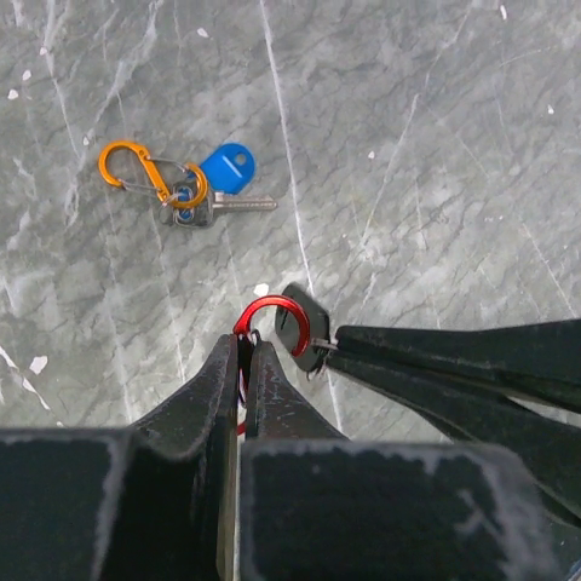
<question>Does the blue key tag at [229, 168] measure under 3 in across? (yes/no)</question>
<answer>yes</answer>
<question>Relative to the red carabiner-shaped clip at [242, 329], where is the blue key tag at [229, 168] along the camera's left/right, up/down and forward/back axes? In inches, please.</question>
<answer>0.5 in left / 2.9 in up / 3.6 in forward</answer>
